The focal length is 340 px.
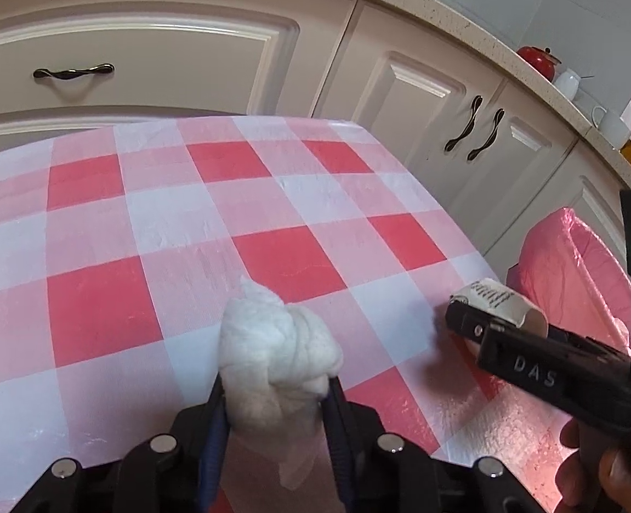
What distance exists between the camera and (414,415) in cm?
16.7

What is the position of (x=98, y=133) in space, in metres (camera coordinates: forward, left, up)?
(0.236, 0.182, 0.113)

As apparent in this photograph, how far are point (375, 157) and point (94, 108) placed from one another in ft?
1.333

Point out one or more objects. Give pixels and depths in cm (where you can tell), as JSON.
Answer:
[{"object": "paper cup", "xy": [499, 306], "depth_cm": 18.7}, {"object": "checked tablecloth", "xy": [87, 265], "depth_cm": 15.7}, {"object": "pink-lined bin", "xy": [575, 260]}]

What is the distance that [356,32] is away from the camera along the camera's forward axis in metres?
0.400

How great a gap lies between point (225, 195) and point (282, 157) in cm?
7.9

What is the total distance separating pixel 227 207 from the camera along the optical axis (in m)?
0.223

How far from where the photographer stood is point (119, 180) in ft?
0.678

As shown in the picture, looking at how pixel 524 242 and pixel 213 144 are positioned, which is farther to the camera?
pixel 524 242

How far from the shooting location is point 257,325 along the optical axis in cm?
11.2

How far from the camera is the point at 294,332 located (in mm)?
113

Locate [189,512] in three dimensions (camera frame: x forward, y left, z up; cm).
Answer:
(5.6, 2.7, -5.7)

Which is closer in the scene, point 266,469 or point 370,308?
point 266,469

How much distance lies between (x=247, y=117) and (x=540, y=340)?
0.314 metres

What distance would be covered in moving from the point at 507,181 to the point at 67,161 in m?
0.795

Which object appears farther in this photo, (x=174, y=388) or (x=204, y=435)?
(x=174, y=388)

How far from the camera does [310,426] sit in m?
0.108

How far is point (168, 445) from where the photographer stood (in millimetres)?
69
